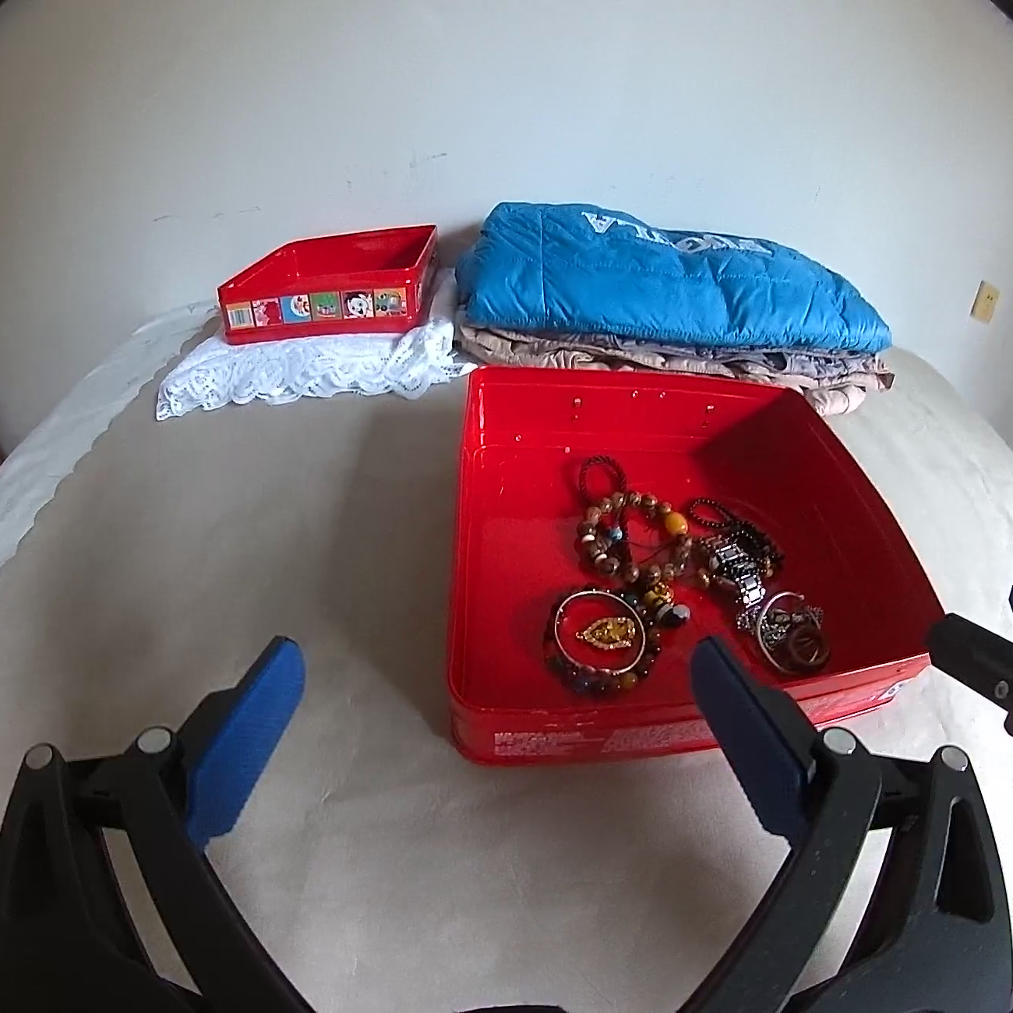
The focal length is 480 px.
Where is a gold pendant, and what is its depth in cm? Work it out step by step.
Pixel: (609, 634)
Opposite edges: (577, 633), (636, 633)
Size in pixels = 636 - 577 = 59 px
True size ≈ 3.1 cm
Distance = focal length · true size / size in pixels = 480 · 3.1 / 59 = 25.2 cm
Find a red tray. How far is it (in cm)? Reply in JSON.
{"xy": [743, 445], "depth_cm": 34.6}
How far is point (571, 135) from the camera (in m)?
0.50
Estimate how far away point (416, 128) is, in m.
0.49
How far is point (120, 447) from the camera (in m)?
0.36
